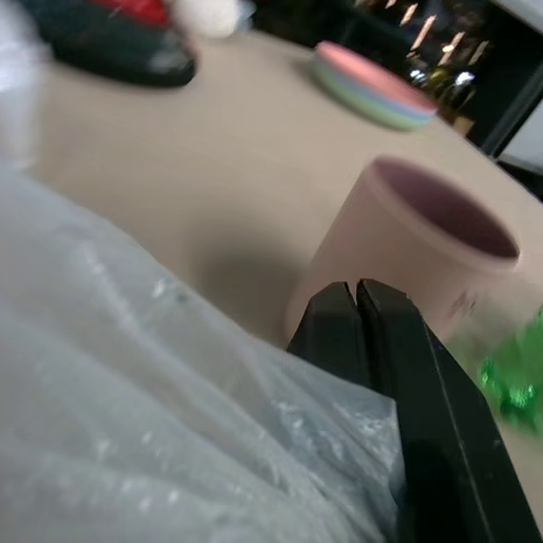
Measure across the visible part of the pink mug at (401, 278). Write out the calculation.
Physical size ≈ 6.8 cm
Endpoints: (325, 235), (465, 314)
Size in the image = √((465 - 325)² + (314 - 235)²) = 161 px
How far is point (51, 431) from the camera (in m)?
0.066
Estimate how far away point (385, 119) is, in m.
0.596
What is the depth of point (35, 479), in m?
0.057
